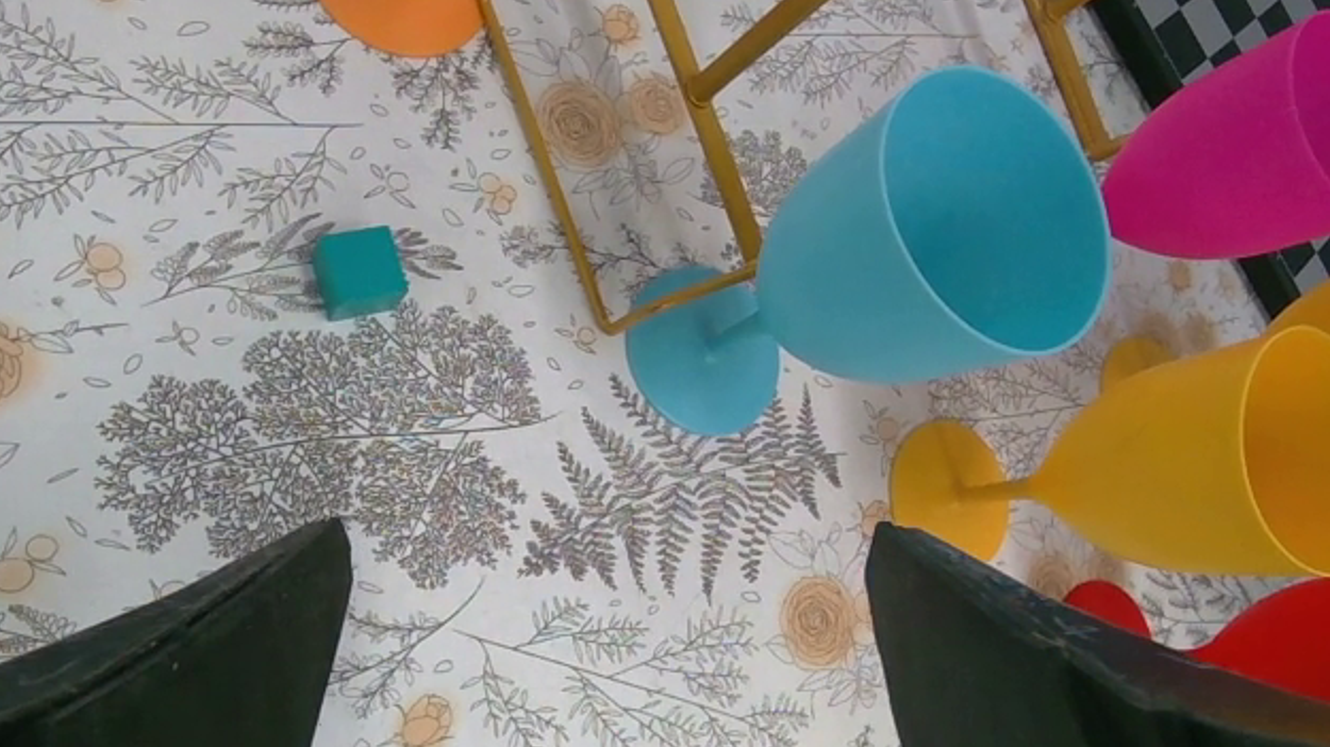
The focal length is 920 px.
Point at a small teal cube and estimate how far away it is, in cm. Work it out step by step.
Pixel: (358, 273)
Edge pixels: (316, 280), (401, 263)
Apparent size = √((401 - 316)² + (280 - 263)²) = 87 px
True size ≈ 3.0 cm
Distance = focal length · true size / apparent size = 920 · 3.0 / 87 = 31.7 cm
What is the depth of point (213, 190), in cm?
32.3
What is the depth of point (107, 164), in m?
0.310
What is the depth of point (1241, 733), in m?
0.064
